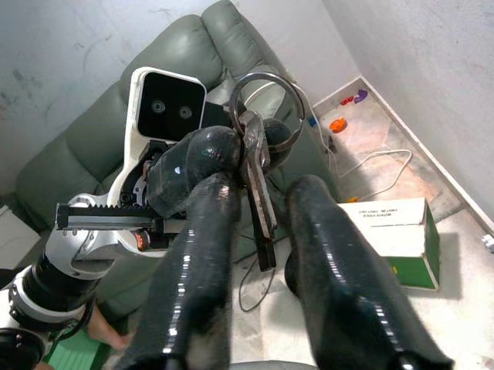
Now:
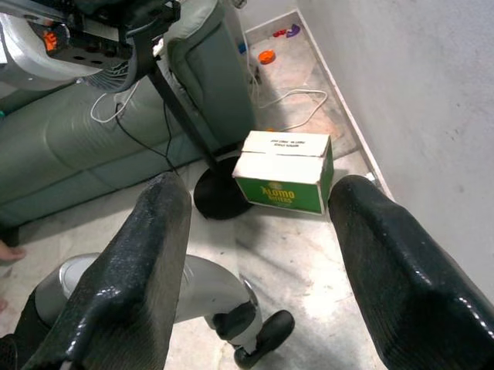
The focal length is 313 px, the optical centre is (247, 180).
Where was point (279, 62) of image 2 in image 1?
[351, 128]
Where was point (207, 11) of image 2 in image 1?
[277, 102]
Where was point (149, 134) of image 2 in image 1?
hidden
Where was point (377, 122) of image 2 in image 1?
[483, 180]
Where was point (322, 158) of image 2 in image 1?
[422, 225]
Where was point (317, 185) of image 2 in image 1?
[423, 257]
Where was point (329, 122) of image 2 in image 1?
[421, 182]
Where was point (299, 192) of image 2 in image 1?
[403, 267]
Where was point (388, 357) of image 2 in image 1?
on the gripper
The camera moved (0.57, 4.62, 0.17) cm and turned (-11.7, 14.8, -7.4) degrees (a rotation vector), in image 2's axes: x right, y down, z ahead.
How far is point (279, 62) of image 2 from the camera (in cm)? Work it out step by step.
Match in image 1: (351, 128)
Lens distortion: small
Without the rotation = (351, 128) rotated by (11.7, -14.8, 7.4) degrees = (279, 73)
Parallax in y = 73 - 62 = 11 px
Pixels from centre = 73 - 180 = -107 px
Depth = (focal length × move down - pixels from centre × move ahead) / parallax = (313 × 4.62 - (-107) × 0.17) / 11 = (1446.06 - (-18.19)) / 11 = 1464.25 / 11 = 133.1 cm
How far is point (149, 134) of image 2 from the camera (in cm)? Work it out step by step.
Match in image 1: hidden, so can't triangulate
Estimated depth ≈ 96.7 cm
